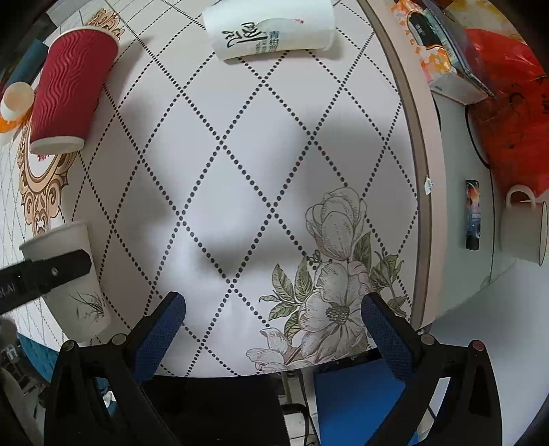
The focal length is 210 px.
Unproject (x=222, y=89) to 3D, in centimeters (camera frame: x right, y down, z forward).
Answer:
(-4.1, -11.6, 13.9)

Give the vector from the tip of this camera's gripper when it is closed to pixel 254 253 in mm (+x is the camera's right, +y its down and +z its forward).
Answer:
(-15, -21, 26)

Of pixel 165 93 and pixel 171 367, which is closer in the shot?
pixel 165 93

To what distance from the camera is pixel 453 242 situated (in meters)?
0.173

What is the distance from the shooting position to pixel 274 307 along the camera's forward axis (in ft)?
0.526

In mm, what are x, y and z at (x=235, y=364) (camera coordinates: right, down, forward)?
(-34, 119, 164)

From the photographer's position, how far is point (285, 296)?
0.527ft

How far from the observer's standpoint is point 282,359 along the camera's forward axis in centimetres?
16.7

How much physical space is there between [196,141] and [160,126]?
38 millimetres

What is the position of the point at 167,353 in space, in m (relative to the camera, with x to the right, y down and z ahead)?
(-0.100, 0.113, 0.158)

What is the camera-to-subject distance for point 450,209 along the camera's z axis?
6.66 inches

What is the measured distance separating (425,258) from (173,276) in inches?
9.06

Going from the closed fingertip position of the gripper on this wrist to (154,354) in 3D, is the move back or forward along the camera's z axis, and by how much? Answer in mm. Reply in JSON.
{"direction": "back", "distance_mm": 60}

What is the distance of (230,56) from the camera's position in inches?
5.03

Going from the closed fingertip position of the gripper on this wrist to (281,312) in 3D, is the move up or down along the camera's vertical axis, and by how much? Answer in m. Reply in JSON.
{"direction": "down", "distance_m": 0.027}

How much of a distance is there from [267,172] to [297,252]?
6.3cm

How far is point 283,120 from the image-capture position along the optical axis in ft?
0.480

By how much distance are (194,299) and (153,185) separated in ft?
0.316

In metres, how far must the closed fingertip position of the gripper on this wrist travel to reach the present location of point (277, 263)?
0.031

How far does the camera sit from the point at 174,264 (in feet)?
0.496

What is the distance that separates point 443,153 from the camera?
0.158 meters

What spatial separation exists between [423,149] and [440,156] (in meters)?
0.027

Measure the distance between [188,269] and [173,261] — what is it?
0.014 m
